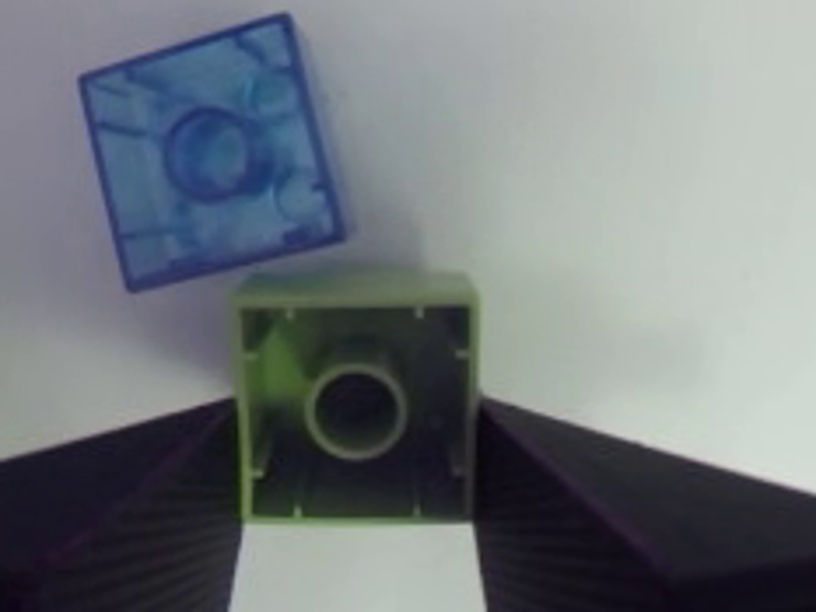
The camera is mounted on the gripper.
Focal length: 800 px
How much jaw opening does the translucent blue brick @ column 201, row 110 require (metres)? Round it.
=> 0.03 m
